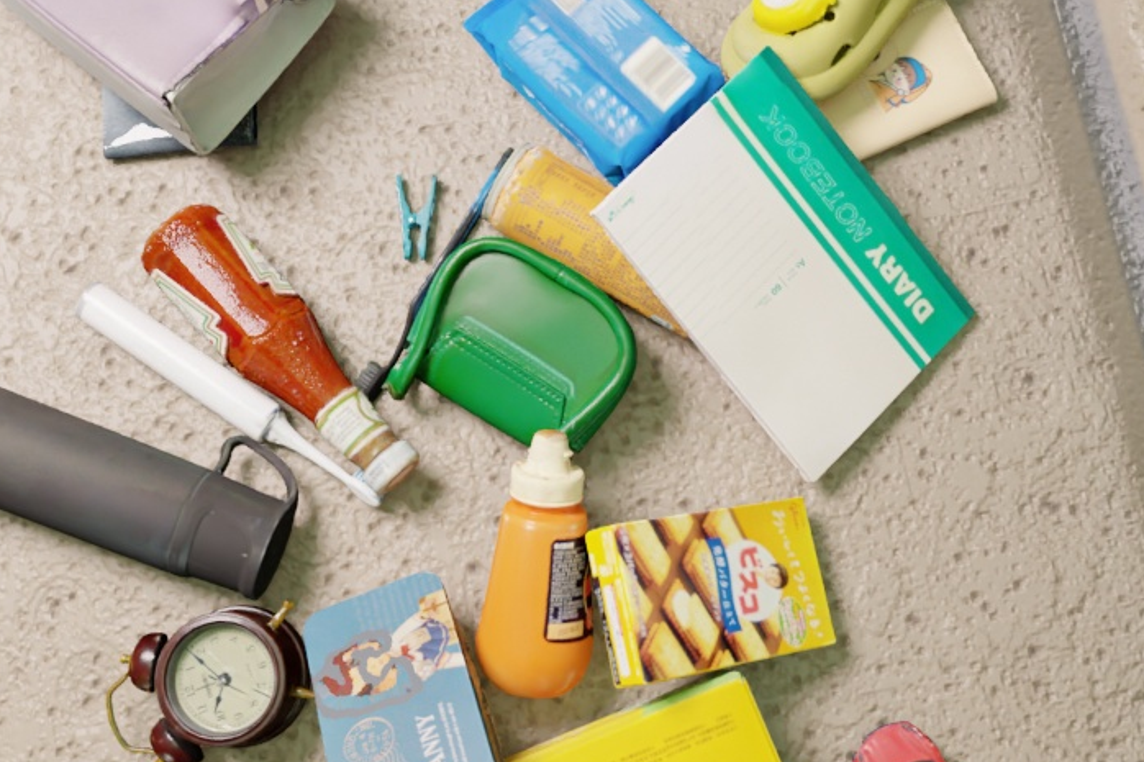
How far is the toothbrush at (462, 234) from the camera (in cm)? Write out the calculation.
Edges: (512, 147), (366, 397)
True size across the view ≈ 17.7 cm
Apparent size = √((512 - 366)² + (397 - 147)²) = 290 px
Focal length ≈ 1500 px
Depth = focal length · true size / apparent size = 1500 · 17.7 / 290 = 91.6 cm
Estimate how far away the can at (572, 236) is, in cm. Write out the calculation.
Edges: (488, 219), (685, 335)
True size across the view ≈ 13.6 cm
Apparent size = √((685 - 488)² + (335 - 219)²) = 229 px
Depth = focal length · true size / apparent size = 1500 · 13.6 / 229 = 89.1 cm
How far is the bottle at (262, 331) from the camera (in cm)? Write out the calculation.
Edges: (166, 221), (401, 483)
True size across the view ≈ 20.8 cm
Apparent size = √((401 - 166)² + (483 - 221)²) = 352 px
Depth = focal length · true size / apparent size = 1500 · 20.8 / 352 = 88.6 cm
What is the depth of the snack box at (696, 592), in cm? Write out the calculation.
Edges: (600, 611), (819, 565)
True size across the view ≈ 12.5 cm
Apparent size = √((819 - 600)² + (611 - 565)²) = 224 px
Depth = focal length · true size / apparent size = 1500 · 12.5 / 224 = 83.7 cm
